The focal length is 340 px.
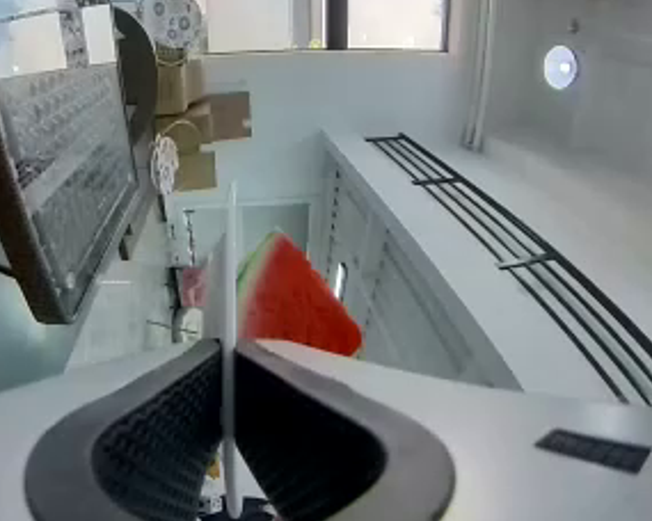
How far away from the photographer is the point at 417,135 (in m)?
4.840

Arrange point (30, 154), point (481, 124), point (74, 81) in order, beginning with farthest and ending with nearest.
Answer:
point (481, 124), point (74, 81), point (30, 154)

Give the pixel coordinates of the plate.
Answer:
[232, 257]

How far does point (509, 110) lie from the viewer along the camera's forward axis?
4.693 metres

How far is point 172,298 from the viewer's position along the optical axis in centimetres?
511.4

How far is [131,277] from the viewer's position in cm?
320.6

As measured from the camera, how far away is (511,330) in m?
2.007

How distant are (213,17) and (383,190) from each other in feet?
9.793

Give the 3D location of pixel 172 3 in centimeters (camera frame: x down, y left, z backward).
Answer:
(-159.3, 88.5, -160.3)

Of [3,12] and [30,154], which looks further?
[30,154]

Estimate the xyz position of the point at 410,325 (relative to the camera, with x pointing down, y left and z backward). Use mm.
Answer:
(586, -757, -3256)

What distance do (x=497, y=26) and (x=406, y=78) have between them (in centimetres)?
144.0

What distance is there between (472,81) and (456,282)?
3.661 meters

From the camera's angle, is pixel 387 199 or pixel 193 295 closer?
pixel 387 199

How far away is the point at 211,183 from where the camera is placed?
14.318 feet

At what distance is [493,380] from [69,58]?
2238mm

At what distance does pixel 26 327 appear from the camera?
3.518ft

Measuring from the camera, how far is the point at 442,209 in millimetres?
3110

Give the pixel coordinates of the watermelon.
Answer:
[293,300]
